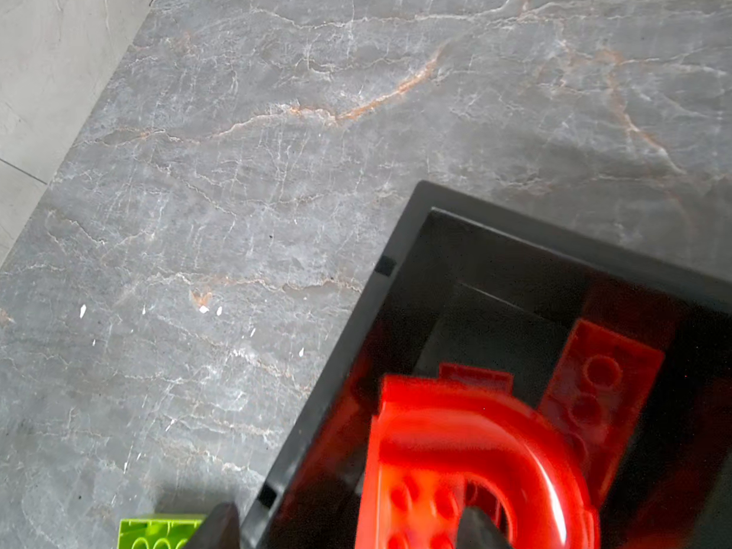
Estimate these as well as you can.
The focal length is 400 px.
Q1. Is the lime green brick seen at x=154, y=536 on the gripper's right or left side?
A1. left

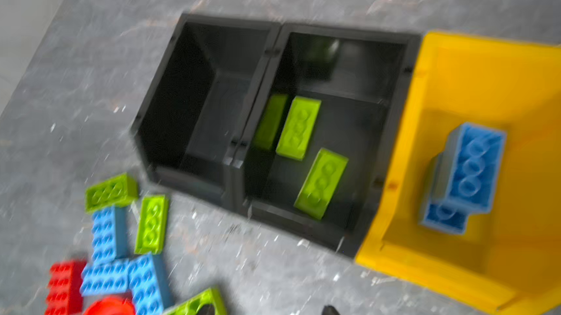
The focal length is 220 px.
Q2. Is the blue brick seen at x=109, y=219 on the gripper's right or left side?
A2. left

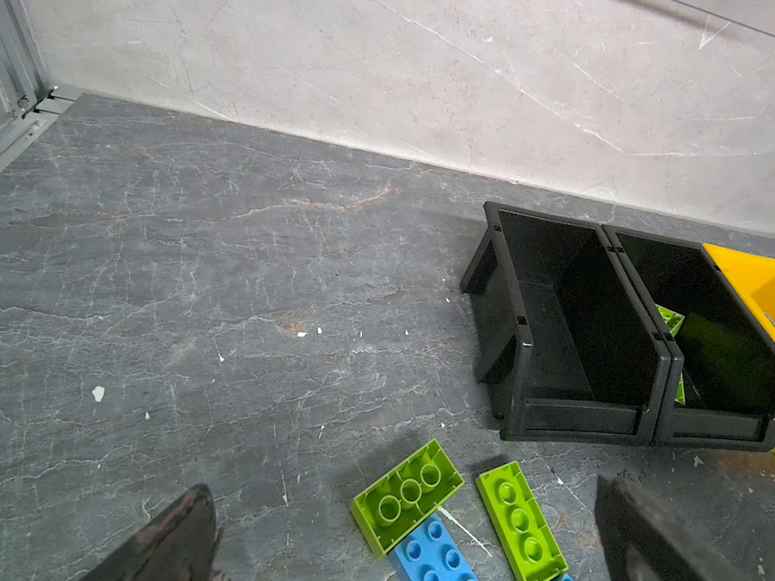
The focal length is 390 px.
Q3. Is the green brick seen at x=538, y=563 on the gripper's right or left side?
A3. right

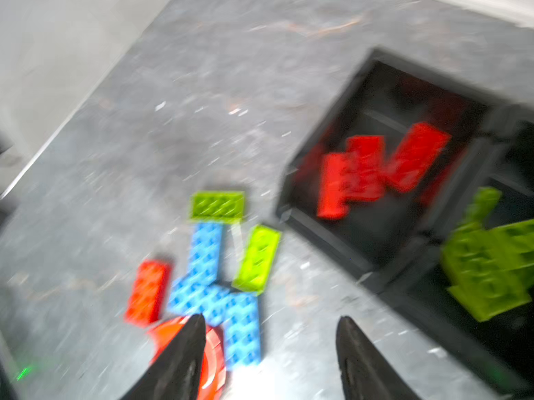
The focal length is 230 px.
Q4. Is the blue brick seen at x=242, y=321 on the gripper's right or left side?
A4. left

